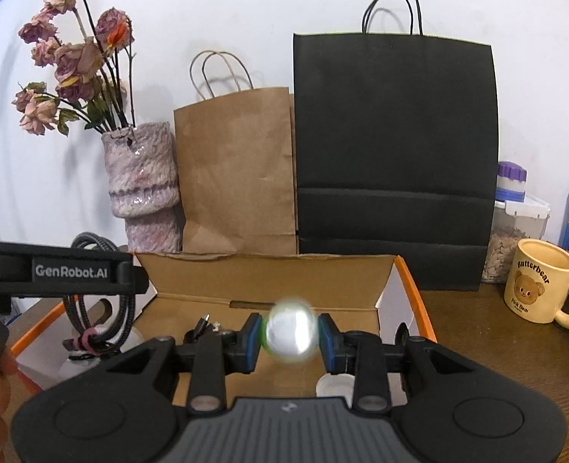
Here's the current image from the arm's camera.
Not the pixel distance, the real one: how far is point (318,158) from point (408,143)?
107 millimeters.
Compare the depth of point (289,202) and point (61,350). Which is farther?
Point (289,202).
Checking: how far is point (329,247) from my camera right now?
354 millimeters.
Need depth of point (408,143) from the camera.
290 millimeters.
Please give distance of point (289,202) from point (329,247).
89 millimeters.
